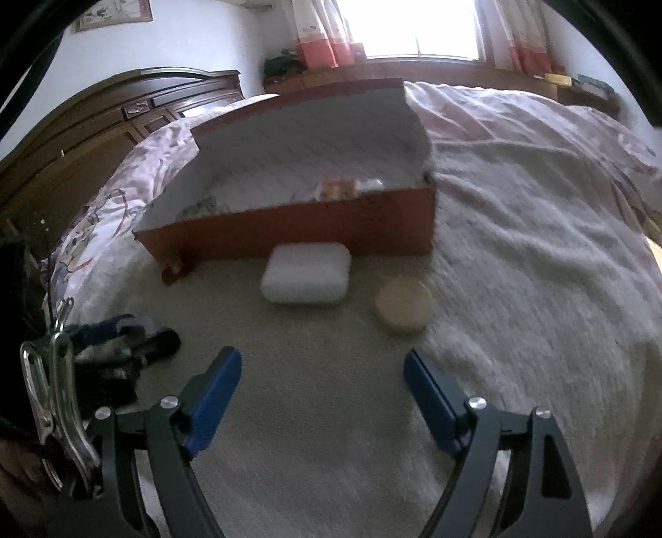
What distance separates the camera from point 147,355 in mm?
133

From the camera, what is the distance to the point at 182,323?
0.578 ft

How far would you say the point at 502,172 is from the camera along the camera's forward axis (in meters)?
0.192

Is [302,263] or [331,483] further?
[302,263]

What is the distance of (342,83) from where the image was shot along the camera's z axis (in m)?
0.200

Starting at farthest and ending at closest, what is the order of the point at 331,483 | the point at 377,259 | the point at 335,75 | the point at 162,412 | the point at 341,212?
the point at 335,75 > the point at 377,259 > the point at 341,212 > the point at 331,483 > the point at 162,412

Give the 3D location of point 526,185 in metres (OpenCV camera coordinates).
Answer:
(0.204, -0.097, 0.176)

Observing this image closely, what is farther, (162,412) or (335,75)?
(335,75)

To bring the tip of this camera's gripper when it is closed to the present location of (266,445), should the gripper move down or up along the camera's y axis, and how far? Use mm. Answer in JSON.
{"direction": "down", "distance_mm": 49}

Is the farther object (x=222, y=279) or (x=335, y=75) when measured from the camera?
(x=335, y=75)

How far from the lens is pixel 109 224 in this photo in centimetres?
39.4

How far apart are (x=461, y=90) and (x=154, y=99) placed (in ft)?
4.705

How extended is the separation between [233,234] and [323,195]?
0.238ft

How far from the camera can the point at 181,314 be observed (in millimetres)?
183

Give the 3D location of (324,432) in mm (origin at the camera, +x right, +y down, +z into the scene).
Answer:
(2, 74, 110)

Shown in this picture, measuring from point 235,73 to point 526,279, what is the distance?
2.274 meters

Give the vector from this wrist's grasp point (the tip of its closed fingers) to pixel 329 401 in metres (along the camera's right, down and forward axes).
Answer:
(0.004, 0.024, -0.009)

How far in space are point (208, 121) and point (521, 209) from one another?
362mm

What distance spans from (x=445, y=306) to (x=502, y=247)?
69 millimetres

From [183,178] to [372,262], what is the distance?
26.6 centimetres

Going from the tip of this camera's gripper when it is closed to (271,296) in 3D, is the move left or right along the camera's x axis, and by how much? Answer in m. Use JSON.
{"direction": "left", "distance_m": 0.033}

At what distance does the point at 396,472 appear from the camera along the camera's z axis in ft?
0.295

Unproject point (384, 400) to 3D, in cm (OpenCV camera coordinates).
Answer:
(3.1, 5.8, 11.3)

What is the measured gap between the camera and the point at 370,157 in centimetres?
25.3

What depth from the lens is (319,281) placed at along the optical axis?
148 mm

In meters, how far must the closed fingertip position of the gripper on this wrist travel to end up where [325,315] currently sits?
0.028

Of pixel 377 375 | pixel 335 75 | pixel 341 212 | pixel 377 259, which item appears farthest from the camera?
pixel 335 75
